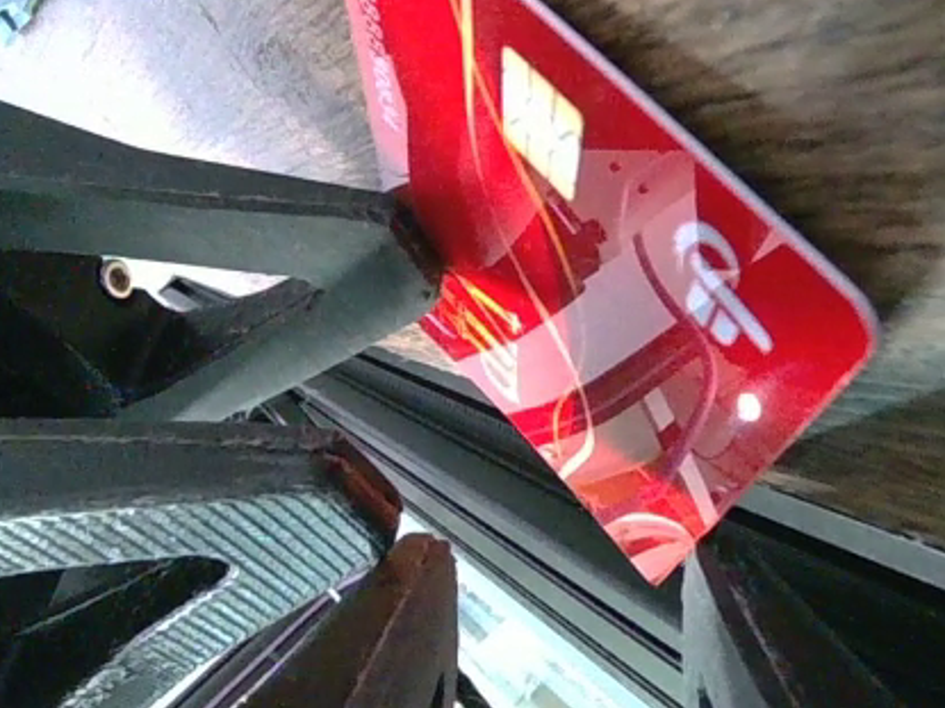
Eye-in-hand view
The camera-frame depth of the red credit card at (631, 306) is 73 mm.
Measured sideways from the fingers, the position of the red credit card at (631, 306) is 5 mm to the right.
